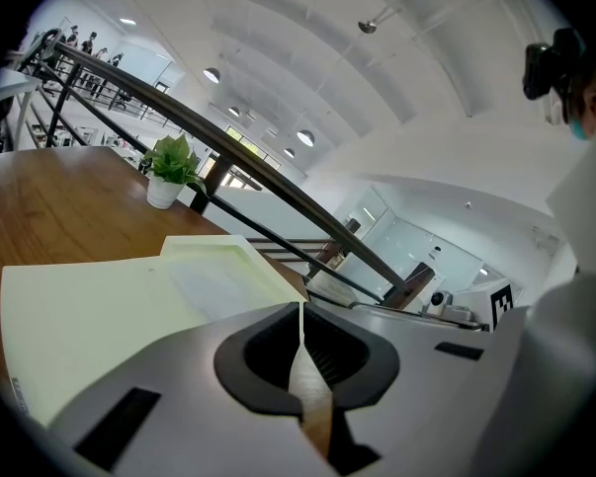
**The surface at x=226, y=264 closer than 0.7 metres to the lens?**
Yes

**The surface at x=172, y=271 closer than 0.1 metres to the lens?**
No

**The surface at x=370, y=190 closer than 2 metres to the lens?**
No

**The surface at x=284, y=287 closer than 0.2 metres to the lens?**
No

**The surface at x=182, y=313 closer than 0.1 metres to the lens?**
No

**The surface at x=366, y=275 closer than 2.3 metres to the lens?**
No

